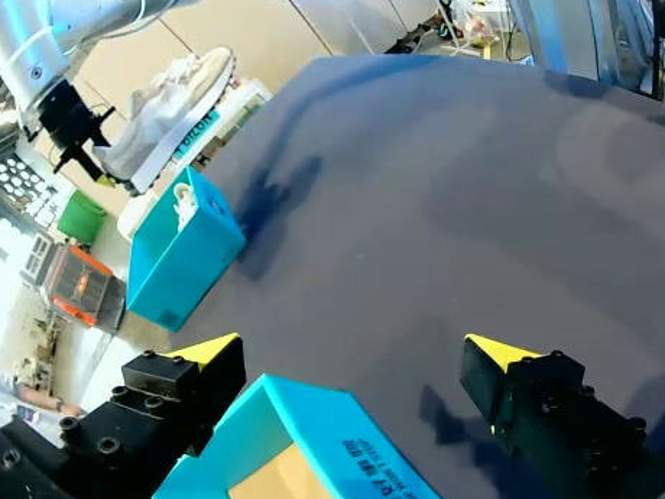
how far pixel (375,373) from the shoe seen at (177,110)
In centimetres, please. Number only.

45

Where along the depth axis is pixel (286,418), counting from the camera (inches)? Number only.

9

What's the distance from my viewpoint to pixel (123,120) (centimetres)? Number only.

192

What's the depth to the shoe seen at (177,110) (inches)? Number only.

15

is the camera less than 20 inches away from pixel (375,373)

Yes.

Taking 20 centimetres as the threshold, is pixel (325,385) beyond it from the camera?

Yes.

